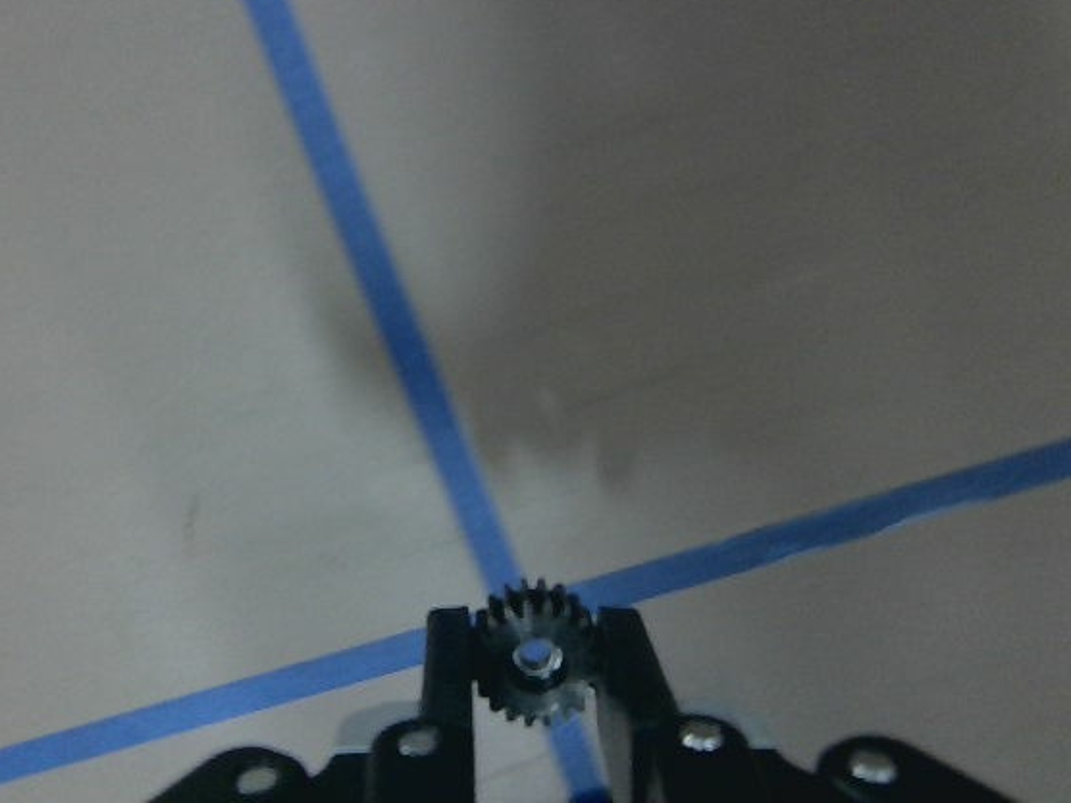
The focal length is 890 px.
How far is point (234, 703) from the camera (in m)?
0.23
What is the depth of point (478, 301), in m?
0.21
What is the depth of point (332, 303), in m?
0.21
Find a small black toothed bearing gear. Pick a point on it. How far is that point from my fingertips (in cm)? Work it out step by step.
Where the fingertips would meet: pixel (532, 664), depth ≈ 16.0 cm
Small black toothed bearing gear: pixel (532, 630), depth ≈ 14.3 cm
Ahead = object depth − fingertip depth = 14.3 − 16.0 = -1.7 cm
Right of the fingertips ≈ -0.1 cm
Down from the fingertips ≈ -1.2 cm
Distance = √(ahead² + right² + down²) = √((-1.7)² + (-0.1)² + (-1.2)²) = 2.1 cm
